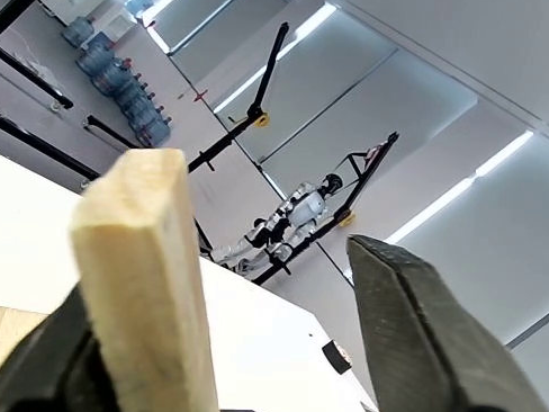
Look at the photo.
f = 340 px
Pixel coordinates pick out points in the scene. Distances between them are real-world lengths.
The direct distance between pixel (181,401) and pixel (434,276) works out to 0.055 m.
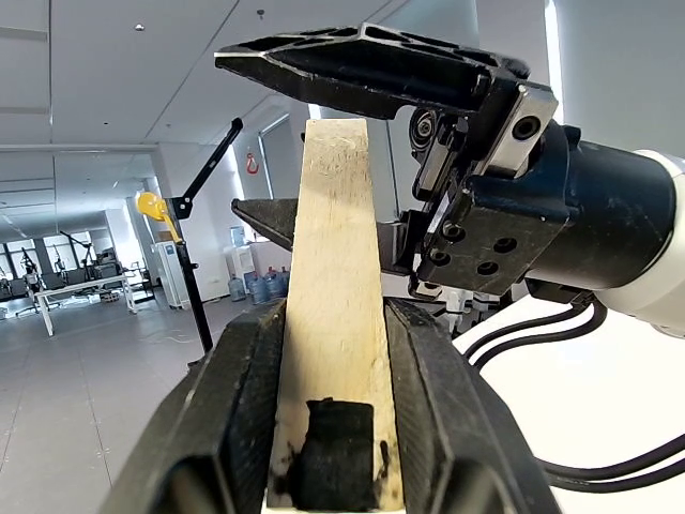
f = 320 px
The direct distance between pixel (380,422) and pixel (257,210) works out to 0.105 m.
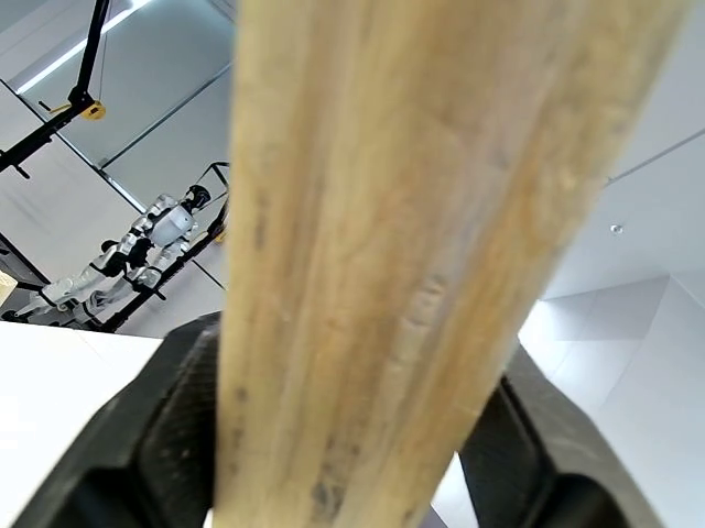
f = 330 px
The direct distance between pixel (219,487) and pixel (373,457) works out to 0.032 m.
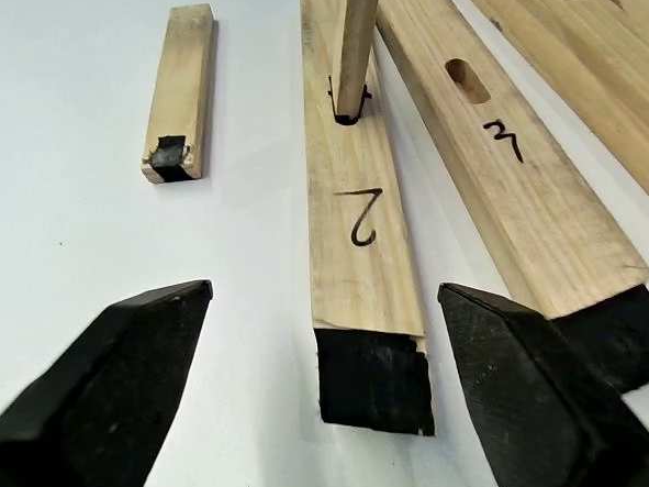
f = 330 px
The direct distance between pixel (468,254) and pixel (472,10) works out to 0.181 m.
